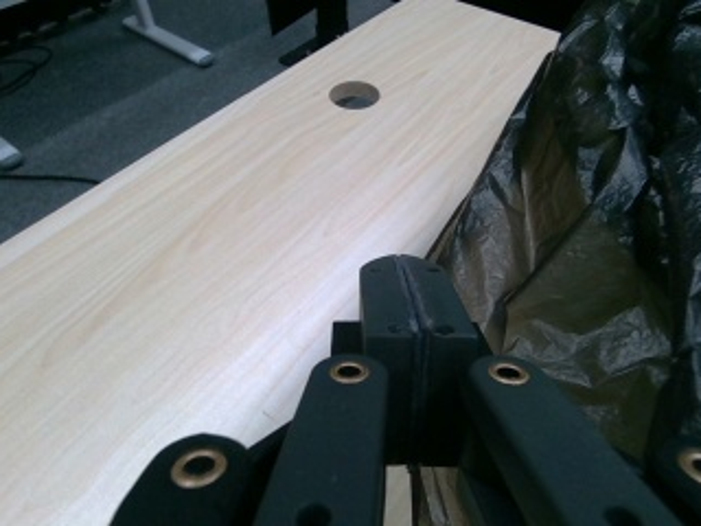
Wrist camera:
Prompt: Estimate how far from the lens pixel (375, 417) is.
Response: around 63 millimeters

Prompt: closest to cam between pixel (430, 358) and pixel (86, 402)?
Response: pixel (430, 358)

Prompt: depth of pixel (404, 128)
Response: around 435 millimeters

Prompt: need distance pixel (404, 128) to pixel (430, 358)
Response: around 382 millimeters

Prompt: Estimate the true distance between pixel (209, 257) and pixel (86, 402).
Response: around 119 millimeters

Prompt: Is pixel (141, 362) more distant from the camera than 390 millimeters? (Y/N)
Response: N

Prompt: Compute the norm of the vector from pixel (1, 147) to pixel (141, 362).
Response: around 1545 millimeters

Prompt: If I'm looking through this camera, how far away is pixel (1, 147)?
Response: around 1450 millimeters

